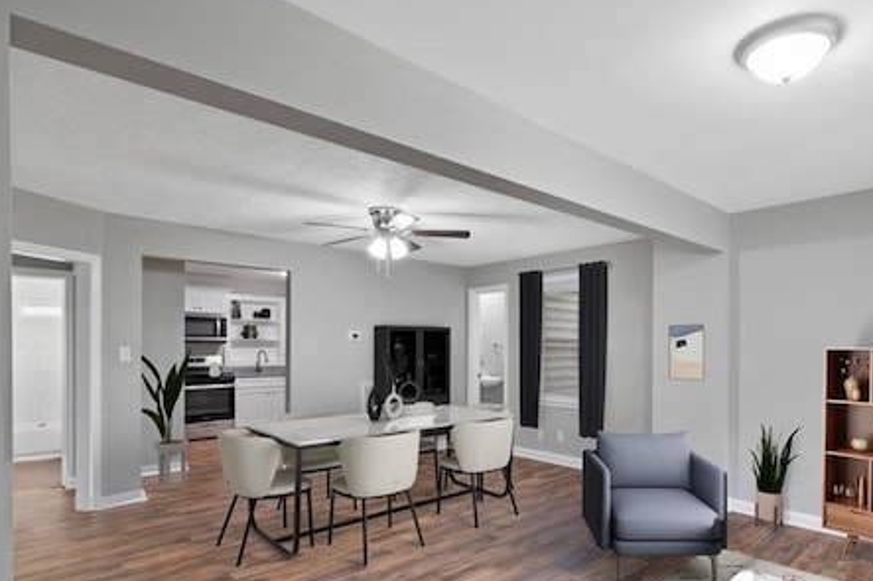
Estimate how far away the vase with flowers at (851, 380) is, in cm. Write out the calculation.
Endpoints: (852, 354), (852, 401)
Physical size ≈ 34.7 cm
Size in the image = 401 − 354 = 47 px
Focal length ≈ 510 px
Distance from the camera = focal length × physical size ÷ size in the image = 510 × 34.7 ÷ 47 = 376.5 cm
